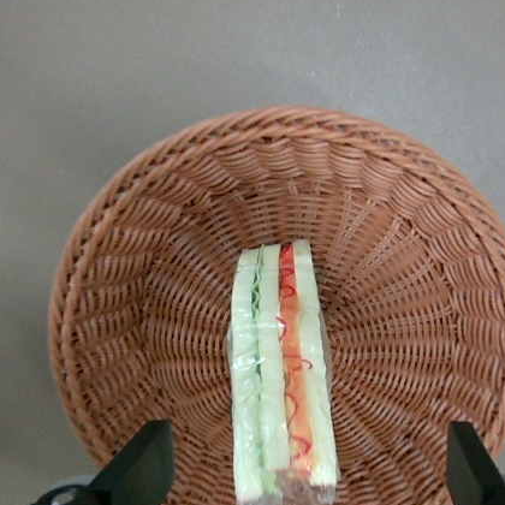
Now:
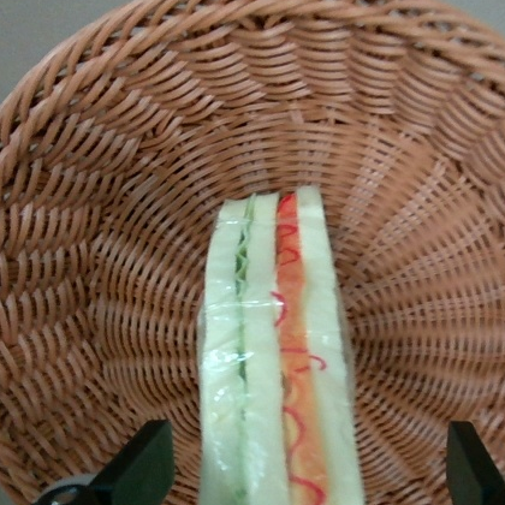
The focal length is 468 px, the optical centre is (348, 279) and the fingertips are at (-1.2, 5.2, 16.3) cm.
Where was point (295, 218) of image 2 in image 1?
[292, 263]
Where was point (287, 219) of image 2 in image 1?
[287, 264]
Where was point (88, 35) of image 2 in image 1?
[157, 149]
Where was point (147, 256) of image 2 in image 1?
[186, 288]
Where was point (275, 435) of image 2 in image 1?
[280, 410]
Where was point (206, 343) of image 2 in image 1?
[233, 352]
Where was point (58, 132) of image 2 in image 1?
[132, 210]
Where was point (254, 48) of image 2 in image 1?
[263, 152]
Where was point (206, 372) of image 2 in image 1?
[235, 370]
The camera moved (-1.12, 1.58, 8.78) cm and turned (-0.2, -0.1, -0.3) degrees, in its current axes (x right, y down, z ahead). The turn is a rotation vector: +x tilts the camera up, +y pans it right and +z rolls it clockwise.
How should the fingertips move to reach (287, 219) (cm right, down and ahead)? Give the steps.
In image 1: (287, 264)
Lens distortion: small
With the camera's turn undone = (287, 264) rotated by (0.2, 0.1, 0.3) degrees = (288, 262)
Parallax in y = 262 - 219 = 43 px
Pixels from centre = 262 - 279 = -17 px
Depth = (focal length * move down - pixels from centre * move ahead) / parallax = (468 * 1.58 - (-17) * 8.78) / 43 = (739.44 - (-149.26)) / 43 = 888.7 / 43 = 20.7 cm
Right of the camera = (x - centre x) * depth / focal length = (287 - 348) * 20.7 / 468 = -2.7 cm
Down from the camera = (y - centre y) * depth / focal length = (219 - 279) * 20.7 / 468 = -2.7 cm
Offset = (right, down, depth) - fingertips = (-2.7, -2.7, 20.7) - (-1.2, 5.2, 16.3) = (-1.5, -7.9, 4.4) cm
Between the fingers? no
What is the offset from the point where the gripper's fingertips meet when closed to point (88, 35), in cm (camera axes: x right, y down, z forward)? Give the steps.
In image 1: (157, 149)
Lens distortion: small
With the camera's turn undone = (157, 149) rotated by (0.2, 0.1, 0.3) degrees = (158, 146)
Parallax in y = 146 - 35 = 111 px
Pixels from centre = 146 - 279 = -133 px
Depth = (focal length * move down - pixels from centre * move ahead) / parallax = (468 * 1.58 - (-133) * 8.78) / 111 = (739.44 - (-1167.74)) / 111 = 1907.18 / 111 = 17.2 cm
Right of the camera ≈ -9.7 cm
Down from the camera ≈ -9.1 cm
Offset = (right, down, depth) - fingertips = (-9.7, -9.1, 17.2) - (-1.2, 5.2, 16.3) = (-8.5, -14.3, 0.9) cm
Between the fingers? no
